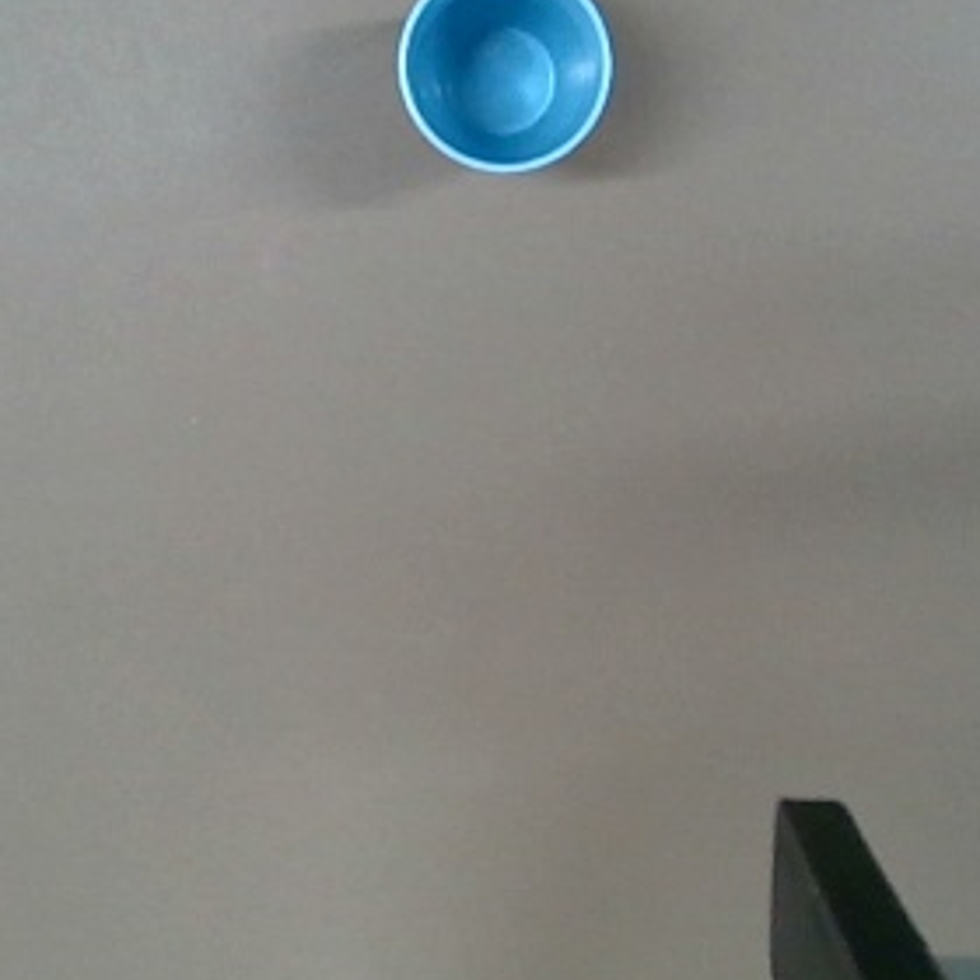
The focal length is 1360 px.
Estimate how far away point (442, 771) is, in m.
0.649
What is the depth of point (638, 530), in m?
0.630
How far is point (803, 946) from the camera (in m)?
0.138
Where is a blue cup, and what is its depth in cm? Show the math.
Pixel: (505, 61)
Endpoints: (400, 63), (610, 63)
Size in the image = 610 - 400 = 210 px
Real size: about 8.5 cm
Distance from the camera = focal length * real size / size in the image = 1360 * 8.5 / 210 = 55.0 cm
